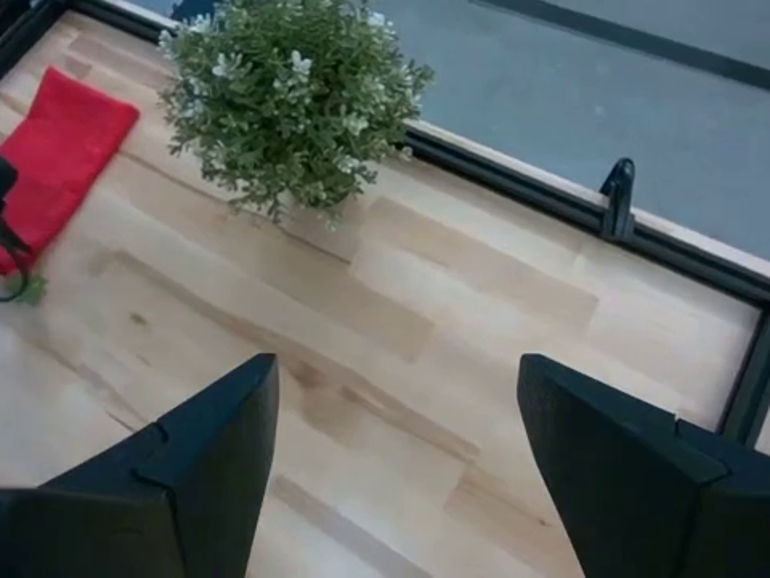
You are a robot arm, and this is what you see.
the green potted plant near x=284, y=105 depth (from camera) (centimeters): 35.0
